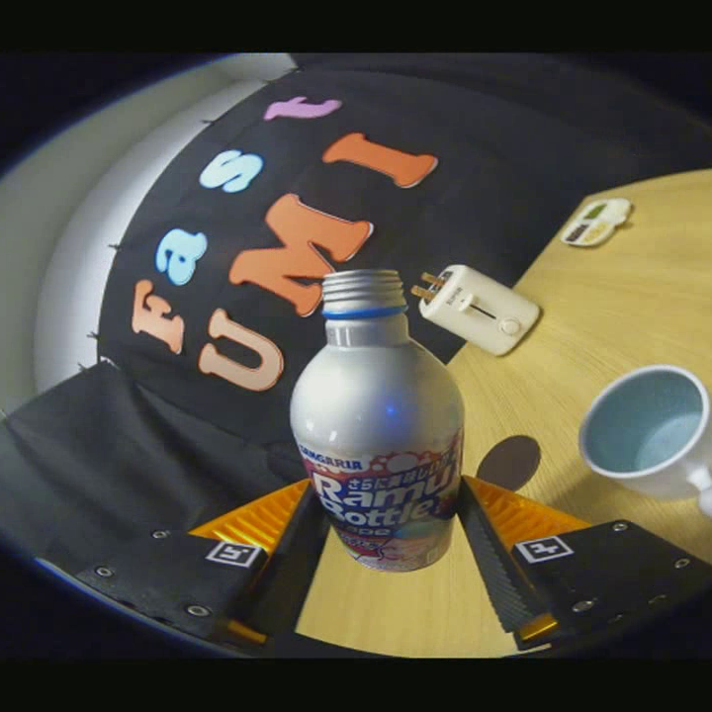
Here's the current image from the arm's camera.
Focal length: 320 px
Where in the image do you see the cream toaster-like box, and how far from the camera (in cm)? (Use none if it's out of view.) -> [479, 309], 50 cm
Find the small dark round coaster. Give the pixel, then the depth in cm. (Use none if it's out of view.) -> [509, 462], 35 cm
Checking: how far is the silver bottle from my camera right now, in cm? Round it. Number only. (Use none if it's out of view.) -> 10
